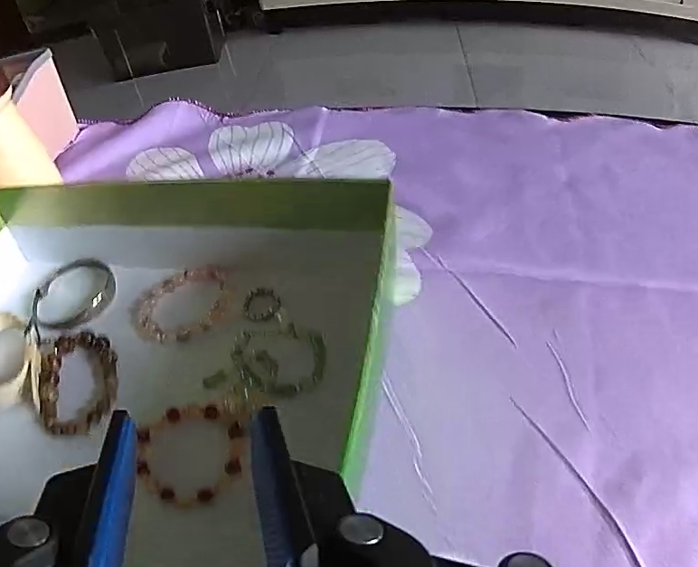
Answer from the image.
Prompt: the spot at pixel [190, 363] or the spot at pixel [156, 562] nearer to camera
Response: From the camera's viewpoint, the closer of the spot at pixel [190, 363] and the spot at pixel [156, 562] is the spot at pixel [156, 562].

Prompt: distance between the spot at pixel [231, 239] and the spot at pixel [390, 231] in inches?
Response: The spot at pixel [231, 239] and the spot at pixel [390, 231] are 4.3 inches apart.

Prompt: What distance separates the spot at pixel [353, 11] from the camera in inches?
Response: The spot at pixel [353, 11] appears at a camera distance of 65.8 inches.

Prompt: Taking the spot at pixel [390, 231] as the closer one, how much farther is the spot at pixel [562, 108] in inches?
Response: Along the depth axis, the spot at pixel [562, 108] lies beyond the spot at pixel [390, 231] by 41.3 inches.

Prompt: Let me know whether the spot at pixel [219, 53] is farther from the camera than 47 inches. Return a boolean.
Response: true

